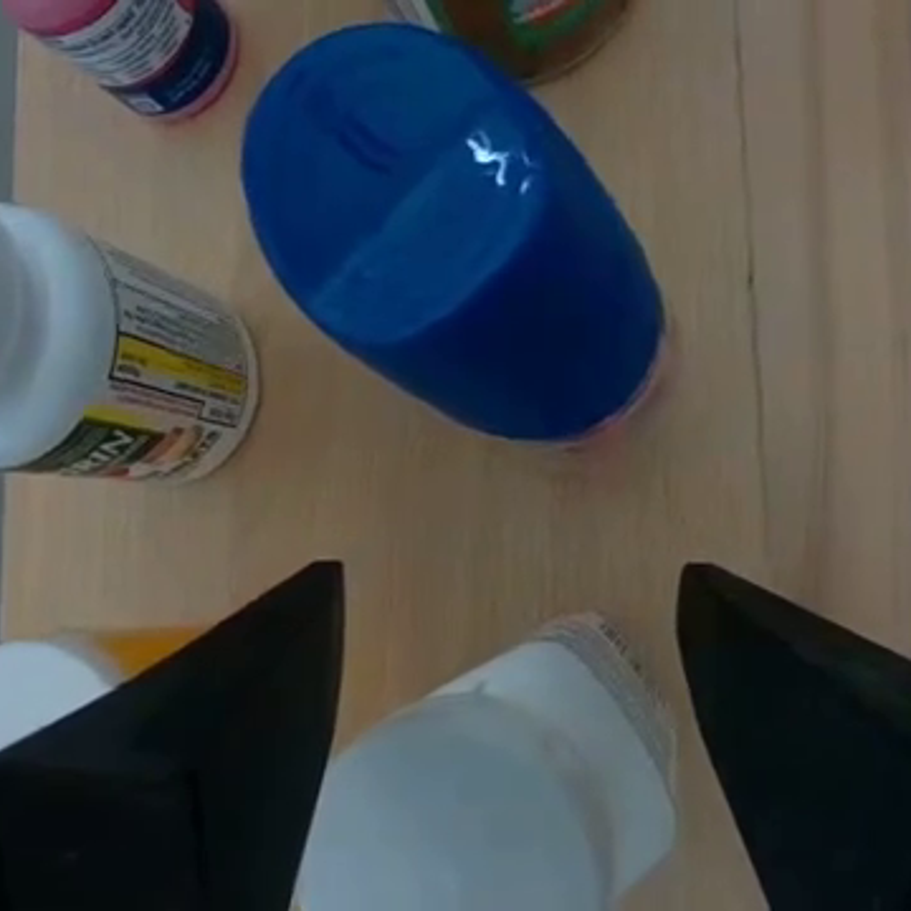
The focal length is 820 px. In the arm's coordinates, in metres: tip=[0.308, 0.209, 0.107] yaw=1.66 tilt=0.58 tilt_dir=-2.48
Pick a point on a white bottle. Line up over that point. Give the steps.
White bottle: at (512, 775)
Where the gripper would land: (614, 592)
Error right in the image ≈ 0.000 m
Error up in the image ≈ -0.020 m
Image right, in the arm's axes = (cos(yaw), sin(yaw)) = (cos(1.66), sin(1.66)) = (-0.089, 0.996)
Image up, in the arm's axes = (-sin(yaw), cos(yaw)) = (-0.996, -0.089)
Move = error right · image right + error up · image up = 0.000 · (-0.089, 0.996) + (-0.020) · (-0.996, -0.089) = (0.020, 0.002) m
New position = tip + move = (0.308, 0.209) + (0.020, 0.002) = (0.328, 0.211) m
Length of the move = √(0.020² + 0.002²) = 0.02010 m
Lined up to begin with (within 0.02 m)? 0.02010 ≥ 0.02, so no
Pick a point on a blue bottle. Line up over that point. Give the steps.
Blue bottle: at (454, 241)
Where the gripper would land: (614, 592)
Error right in the image ≈ -0.003 m
Error up in the image ≈ 0.043 m
Image right, in the arm's axes = (cos(yaw), sin(yaw)) = (cos(1.66), sin(1.66)) = (-0.089, 0.996)
Image up, in the arm's axes = (-sin(yaw), cos(yaw)) = (-0.996, -0.089)
Move = error right · image right + error up · image up = -0.003 · (-0.089, 0.996) + 0.043 · (-0.996, -0.089) = (-0.043, -0.007) m
New position = tip + move = (0.308, 0.209) + (-0.043, -0.007) = (0.265, 0.202) m
Length of the move = √((-0.043)² + (-0.007)²) = 0.044 m
Lined up to begin with (within 0.02 m)? 0.044 ≥ 0.02, so no
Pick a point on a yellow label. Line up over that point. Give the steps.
Yellow label: at (175, 373)
Where the gripper would land: (614, 592)
Error right in the image ≈ -0.084 m
Error up in the image ≈ 0.047 m
Image right, in the arm's axes = (cos(yaw), sin(yaw)) = (cos(1.66), sin(1.66)) = (-0.089, 0.996)
Image up, in the arm's axes = (-sin(yaw), cos(yaw)) = (-0.996, -0.089)
Move = error right · image right + error up · image up = -0.084 · (-0.089, 0.996) + 0.047 · (-0.996, -0.089) = (-0.039, -0.088) m
New position = tip + move = (0.308, 0.209) + (-0.039, -0.088) = (0.269, 0.121) m
Length of the move = √((-0.039)² + (-0.088)²) = 0.096 m
Lined up to begin with (within 0.02 m)? 0.096 ≥ 0.02, so no
